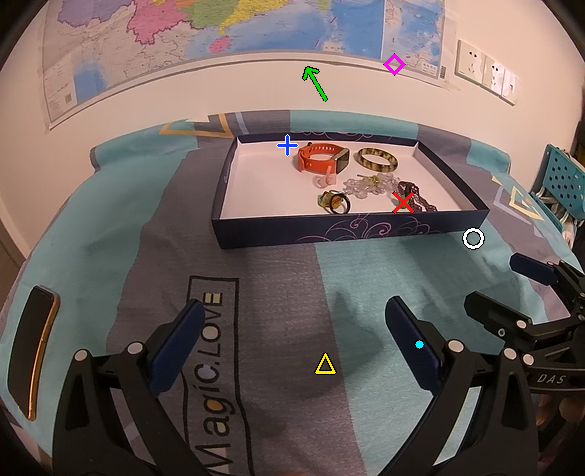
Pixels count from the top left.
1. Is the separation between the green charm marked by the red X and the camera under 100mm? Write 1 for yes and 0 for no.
0
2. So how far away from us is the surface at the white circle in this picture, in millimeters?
199mm
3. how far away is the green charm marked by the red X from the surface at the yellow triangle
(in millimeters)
184mm
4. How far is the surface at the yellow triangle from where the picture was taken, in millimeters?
122mm
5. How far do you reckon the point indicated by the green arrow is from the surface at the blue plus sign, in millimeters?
155mm
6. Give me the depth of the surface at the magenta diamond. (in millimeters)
291mm
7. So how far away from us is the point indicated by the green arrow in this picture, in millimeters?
302mm
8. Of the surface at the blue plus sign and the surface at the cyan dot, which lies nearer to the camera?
the surface at the cyan dot
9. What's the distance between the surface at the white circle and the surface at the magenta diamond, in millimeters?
329mm
